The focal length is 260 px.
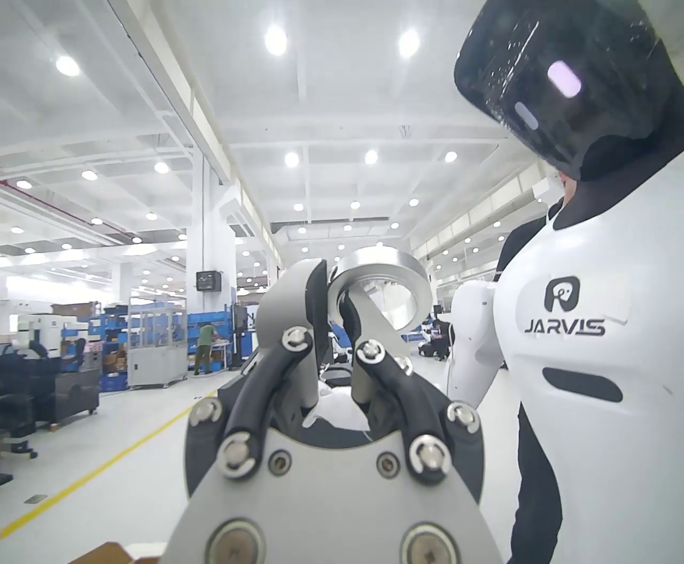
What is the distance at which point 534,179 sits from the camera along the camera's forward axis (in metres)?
6.406

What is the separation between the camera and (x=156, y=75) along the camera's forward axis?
3325 mm

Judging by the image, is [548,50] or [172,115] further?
[172,115]

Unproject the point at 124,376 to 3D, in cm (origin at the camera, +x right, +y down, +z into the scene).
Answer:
(-424.3, 182.8, 495.5)

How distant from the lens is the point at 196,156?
208.58 inches

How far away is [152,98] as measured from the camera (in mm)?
3884

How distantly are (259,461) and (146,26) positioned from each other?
4.834 meters

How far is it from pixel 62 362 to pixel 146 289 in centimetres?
485.2

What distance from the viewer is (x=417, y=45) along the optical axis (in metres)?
3.829

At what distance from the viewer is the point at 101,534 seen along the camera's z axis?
1.317m

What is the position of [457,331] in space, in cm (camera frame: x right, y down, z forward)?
(23.0, 8.5, 47.3)

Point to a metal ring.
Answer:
[385, 260]

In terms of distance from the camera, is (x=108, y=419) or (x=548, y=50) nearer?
(x=548, y=50)

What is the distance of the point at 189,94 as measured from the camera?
3840 millimetres

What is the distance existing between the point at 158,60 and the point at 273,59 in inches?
66.37

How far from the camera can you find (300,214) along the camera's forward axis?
8.580 meters

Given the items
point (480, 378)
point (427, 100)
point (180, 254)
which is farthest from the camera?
point (180, 254)

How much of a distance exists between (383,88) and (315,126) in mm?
1499
